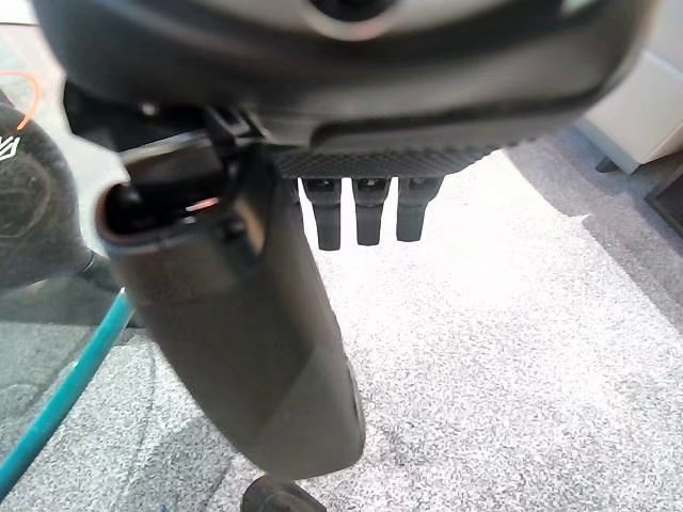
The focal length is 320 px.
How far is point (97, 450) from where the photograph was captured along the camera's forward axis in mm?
502

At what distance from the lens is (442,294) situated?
1.962ft

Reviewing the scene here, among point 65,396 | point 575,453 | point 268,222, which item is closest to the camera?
point 268,222

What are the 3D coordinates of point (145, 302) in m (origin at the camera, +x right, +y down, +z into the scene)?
(-0.036, 0.007, 0.061)

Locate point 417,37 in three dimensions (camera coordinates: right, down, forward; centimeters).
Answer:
(1.1, -3.1, 4.4)

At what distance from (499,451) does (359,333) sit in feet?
0.87

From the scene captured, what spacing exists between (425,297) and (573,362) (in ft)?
0.82

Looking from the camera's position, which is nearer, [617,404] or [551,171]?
[617,404]

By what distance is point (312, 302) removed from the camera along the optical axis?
79 mm

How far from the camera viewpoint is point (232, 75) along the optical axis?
0.155 feet

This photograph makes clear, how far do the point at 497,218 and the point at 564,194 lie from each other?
17.1 centimetres

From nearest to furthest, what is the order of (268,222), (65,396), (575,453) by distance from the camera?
(268,222)
(65,396)
(575,453)

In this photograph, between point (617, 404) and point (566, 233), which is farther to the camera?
point (566, 233)

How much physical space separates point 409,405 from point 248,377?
482mm

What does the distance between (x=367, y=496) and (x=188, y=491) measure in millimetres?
260

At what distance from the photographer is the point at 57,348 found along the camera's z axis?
22.46 inches

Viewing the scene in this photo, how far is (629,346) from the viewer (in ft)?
1.74

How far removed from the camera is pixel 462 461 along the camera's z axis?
1.509 feet

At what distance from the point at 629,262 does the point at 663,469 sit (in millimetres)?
358

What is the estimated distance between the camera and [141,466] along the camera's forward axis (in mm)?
489

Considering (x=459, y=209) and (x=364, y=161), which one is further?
(x=459, y=209)

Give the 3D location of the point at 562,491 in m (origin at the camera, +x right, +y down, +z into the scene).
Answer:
(0.301, 0.308, 0.434)

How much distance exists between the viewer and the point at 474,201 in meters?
0.72
